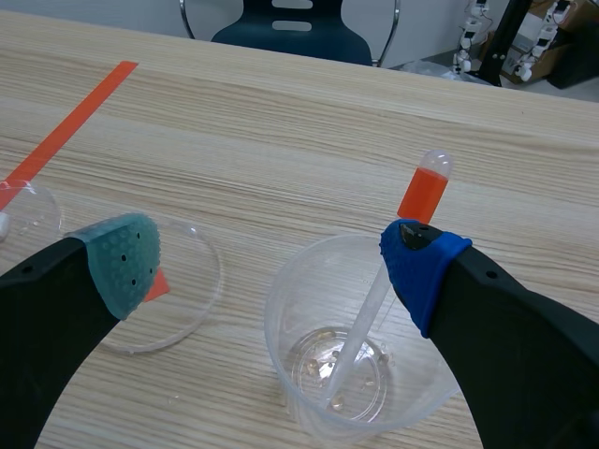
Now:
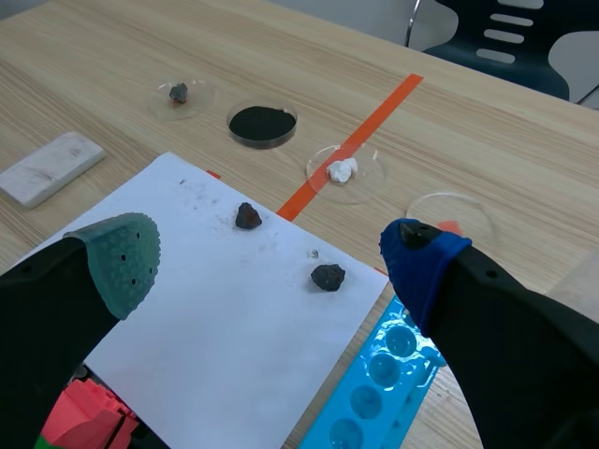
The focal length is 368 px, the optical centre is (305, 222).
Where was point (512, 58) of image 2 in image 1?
[308, 25]
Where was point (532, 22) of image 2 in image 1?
out of view
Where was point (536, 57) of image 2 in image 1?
[330, 20]
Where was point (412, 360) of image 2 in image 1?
out of view
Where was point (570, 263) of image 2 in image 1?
[321, 279]
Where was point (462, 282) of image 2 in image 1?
on the gripper
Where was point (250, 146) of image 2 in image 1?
out of view
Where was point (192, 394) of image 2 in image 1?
out of view
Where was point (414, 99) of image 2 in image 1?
[119, 96]
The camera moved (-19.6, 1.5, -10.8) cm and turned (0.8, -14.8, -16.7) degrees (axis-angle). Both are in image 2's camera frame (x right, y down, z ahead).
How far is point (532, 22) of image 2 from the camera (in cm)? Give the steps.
In image 1: out of view, so can't triangulate
Depth: about 99.1 cm
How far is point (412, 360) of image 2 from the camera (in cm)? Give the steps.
In image 1: out of view, so can't triangulate
Depth: about 23.0 cm
